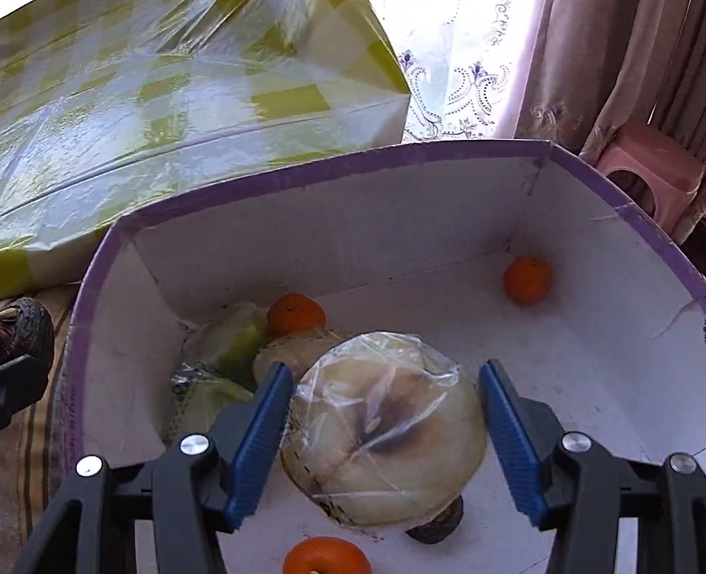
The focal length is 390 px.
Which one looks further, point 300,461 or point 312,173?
point 312,173

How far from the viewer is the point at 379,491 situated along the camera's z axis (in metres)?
0.095

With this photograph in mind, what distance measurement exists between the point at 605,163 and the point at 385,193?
0.946 metres

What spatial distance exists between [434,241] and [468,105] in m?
0.919

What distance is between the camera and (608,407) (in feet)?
0.737

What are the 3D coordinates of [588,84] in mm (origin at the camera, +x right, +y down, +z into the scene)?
(593, -519, 748)

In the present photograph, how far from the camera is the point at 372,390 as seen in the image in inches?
4.43

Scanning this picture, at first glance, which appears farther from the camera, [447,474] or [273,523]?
[273,523]

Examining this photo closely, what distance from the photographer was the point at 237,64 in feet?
1.110

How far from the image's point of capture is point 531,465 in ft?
0.227

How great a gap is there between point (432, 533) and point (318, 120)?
0.269 meters

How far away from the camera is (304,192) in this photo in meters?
0.223

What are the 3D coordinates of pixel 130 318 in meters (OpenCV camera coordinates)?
(-0.129, 0.019, 0.195)

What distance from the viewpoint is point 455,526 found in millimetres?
176

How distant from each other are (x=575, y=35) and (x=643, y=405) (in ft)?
2.917

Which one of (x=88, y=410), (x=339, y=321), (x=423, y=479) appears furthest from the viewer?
(x=339, y=321)

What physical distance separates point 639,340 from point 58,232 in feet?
1.274

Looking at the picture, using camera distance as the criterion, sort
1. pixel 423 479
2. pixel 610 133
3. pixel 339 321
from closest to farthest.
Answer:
1. pixel 423 479
2. pixel 339 321
3. pixel 610 133

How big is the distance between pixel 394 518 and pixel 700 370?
0.209 m

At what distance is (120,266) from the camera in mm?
187

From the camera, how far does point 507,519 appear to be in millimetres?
187

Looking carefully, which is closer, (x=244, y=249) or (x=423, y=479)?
(x=423, y=479)

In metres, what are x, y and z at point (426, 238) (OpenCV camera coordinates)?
(0.055, -0.037, 0.288)
